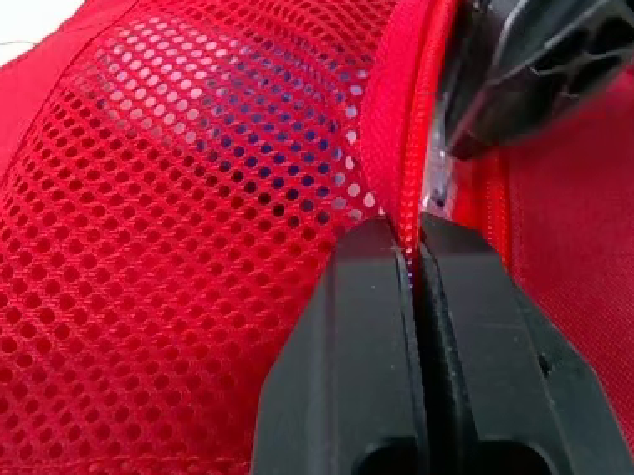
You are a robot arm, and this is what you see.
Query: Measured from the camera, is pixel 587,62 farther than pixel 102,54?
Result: No.
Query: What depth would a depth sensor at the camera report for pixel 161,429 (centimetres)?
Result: That's 9.5 cm.
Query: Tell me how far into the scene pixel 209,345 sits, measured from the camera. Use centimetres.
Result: Estimated at 10.1 cm.
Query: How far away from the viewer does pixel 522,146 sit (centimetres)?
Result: It's 13.3 cm away.
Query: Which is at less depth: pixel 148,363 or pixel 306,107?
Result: Pixel 148,363, I think.
